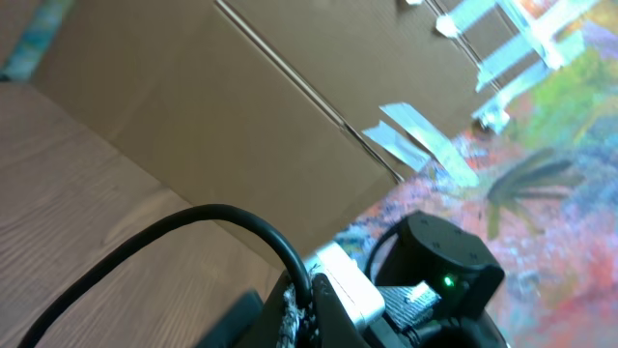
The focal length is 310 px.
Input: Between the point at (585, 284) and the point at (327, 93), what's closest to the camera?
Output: the point at (327, 93)
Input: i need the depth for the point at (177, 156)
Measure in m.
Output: 0.783 m
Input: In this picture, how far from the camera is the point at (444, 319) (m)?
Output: 0.215 m
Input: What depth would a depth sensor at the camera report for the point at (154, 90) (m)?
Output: 0.720 m
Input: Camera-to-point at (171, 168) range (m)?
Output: 0.797 m
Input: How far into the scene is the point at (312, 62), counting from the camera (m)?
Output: 0.698 m
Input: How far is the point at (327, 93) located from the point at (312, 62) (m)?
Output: 0.077 m
